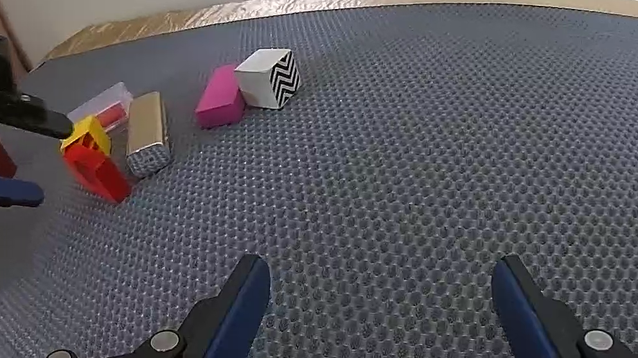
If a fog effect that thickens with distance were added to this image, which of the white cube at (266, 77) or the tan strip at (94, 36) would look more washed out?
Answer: the tan strip
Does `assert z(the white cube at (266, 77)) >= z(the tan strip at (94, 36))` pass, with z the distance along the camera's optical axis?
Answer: no
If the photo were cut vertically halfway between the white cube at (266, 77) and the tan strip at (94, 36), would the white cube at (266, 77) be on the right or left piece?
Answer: right
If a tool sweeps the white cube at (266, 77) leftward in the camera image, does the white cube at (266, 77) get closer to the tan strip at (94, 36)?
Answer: yes
